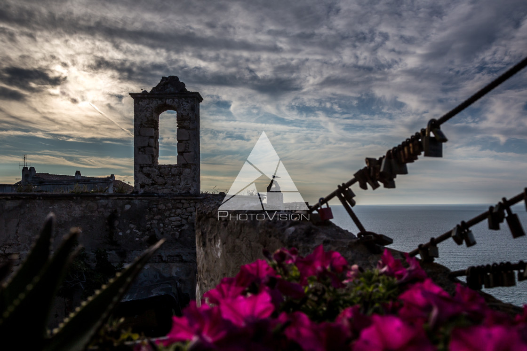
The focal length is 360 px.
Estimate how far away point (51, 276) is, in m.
0.473
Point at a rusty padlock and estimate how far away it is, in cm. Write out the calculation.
Pixel: (434, 140)
Edge pixels: (433, 119), (434, 157)
Size in pixels = sqrt((434 - 433)**2 + (157 - 119)**2) = 38 px
Actual size ~ 7.2 cm
Distance = focal length * actual size / size in pixels = 360 * 7.2 / 38 = 68.2 cm
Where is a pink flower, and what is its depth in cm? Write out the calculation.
Pixel: (247, 308)
Edge pixels: (221, 313), (272, 304)
Size in pixels = sqrt((272 - 221)**2 + (313 - 304)**2) = 52 px
Actual size ~ 6.6 cm
Distance = focal length * actual size / size in pixels = 360 * 6.6 / 52 = 45.7 cm
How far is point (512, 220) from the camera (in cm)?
65.5
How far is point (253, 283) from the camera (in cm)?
55.8
